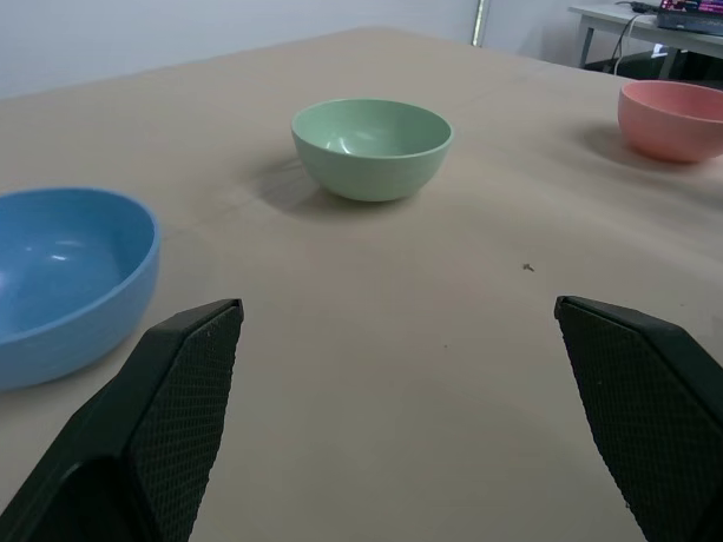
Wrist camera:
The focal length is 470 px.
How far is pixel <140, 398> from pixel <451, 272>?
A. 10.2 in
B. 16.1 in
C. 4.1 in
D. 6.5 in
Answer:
A.
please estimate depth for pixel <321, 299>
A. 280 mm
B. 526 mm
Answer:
A.
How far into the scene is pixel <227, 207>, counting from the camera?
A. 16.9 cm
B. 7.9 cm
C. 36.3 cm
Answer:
C.
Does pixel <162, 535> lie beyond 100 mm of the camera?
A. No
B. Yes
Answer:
A.
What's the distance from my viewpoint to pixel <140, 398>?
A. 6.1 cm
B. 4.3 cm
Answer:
A.
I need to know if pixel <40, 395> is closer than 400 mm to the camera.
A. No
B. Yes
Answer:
B.
